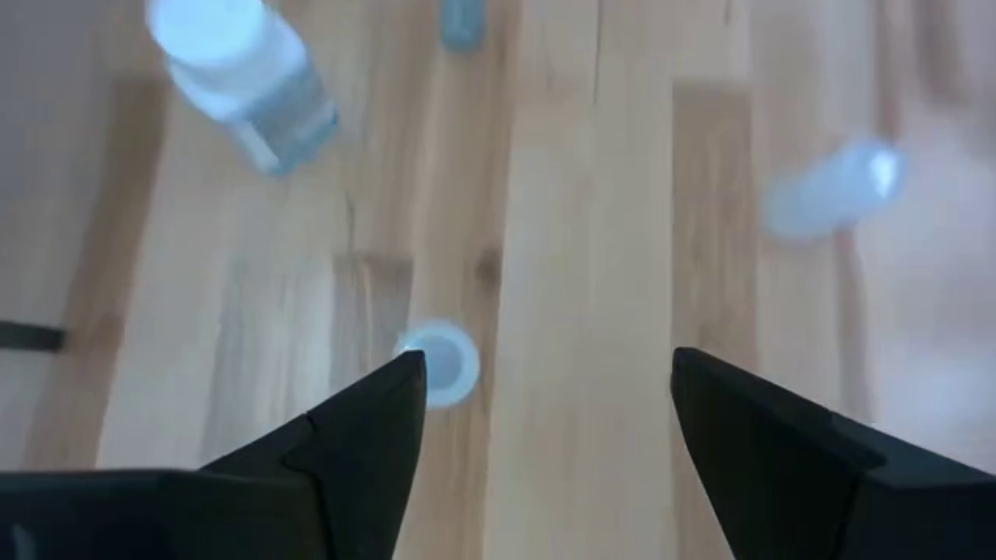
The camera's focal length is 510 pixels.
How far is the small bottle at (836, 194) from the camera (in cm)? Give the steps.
Real size ~ 3.1 cm
Opposite edges: (819, 164), (853, 223)
Size in the image = sqrt((853 - 819)**2 + (223 - 164)**2) = 68 px
Depth = focal length * real size / size in the image = 510 * 3.1 / 68 = 23.2 cm
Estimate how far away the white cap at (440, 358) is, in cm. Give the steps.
Real size ~ 4.2 cm
Opposite edges: (420, 323), (463, 397)
Size in the image = sqrt((463 - 420)**2 + (397 - 323)**2) = 86 px
Depth = focal length * real size / size in the image = 510 * 4.2 / 86 = 24.9 cm
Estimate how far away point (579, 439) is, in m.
0.244
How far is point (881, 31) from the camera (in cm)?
30.0
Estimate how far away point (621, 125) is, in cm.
27.5
